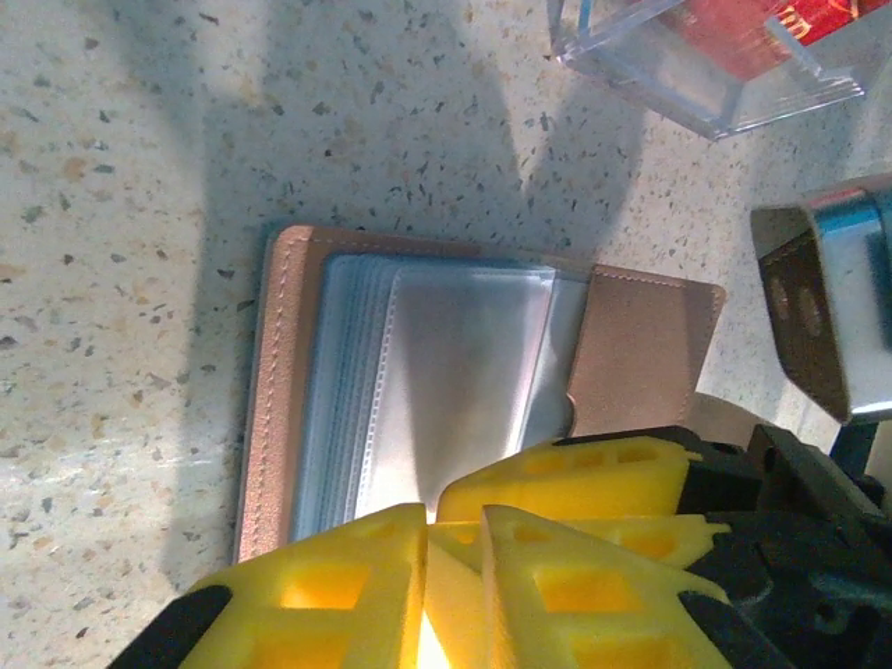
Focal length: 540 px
Q1. Would the gripper still be short of the card holder @ (641, 350) after advancing 3 in in the direction it points?
A1. Yes.

Q2. Do I correct left or right to get aligned with the card holder @ (641, 350)?
A2. right

